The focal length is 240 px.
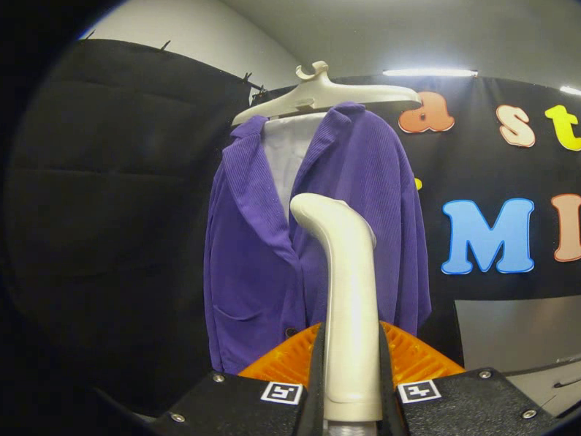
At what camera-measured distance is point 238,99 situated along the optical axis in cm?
118.7

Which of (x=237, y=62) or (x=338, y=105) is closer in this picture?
(x=338, y=105)

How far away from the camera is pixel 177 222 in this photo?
897 mm

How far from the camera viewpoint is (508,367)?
0.153 m

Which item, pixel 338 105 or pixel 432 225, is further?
pixel 432 225

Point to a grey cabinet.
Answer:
(554, 335)

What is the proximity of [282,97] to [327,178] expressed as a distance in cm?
25.1

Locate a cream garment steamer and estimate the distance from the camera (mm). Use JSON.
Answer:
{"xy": [346, 276], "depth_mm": 126}

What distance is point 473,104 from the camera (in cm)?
67.5

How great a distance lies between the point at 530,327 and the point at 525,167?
70.7cm

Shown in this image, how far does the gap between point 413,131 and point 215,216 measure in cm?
84.3

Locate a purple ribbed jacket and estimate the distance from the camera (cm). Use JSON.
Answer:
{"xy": [254, 240], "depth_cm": 36.2}

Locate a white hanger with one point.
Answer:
(319, 94)

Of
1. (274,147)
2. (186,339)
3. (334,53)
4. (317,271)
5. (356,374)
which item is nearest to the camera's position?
(356,374)

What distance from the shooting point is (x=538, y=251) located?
0.476 m

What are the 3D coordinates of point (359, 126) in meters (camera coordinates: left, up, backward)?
(-0.094, 0.154, -0.316)

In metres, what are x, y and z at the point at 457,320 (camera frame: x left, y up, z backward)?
(-0.309, -0.235, -0.343)

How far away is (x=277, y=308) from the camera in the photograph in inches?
13.27

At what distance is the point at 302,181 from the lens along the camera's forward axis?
1.112 ft

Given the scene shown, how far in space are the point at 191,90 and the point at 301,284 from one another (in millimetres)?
1130

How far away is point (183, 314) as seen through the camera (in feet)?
2.789
